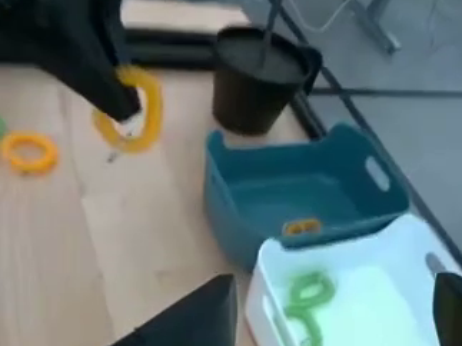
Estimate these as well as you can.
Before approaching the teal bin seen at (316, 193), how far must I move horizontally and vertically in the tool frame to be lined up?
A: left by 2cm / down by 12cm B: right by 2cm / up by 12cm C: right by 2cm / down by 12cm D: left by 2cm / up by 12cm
C
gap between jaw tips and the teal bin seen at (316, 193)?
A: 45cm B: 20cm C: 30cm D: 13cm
A
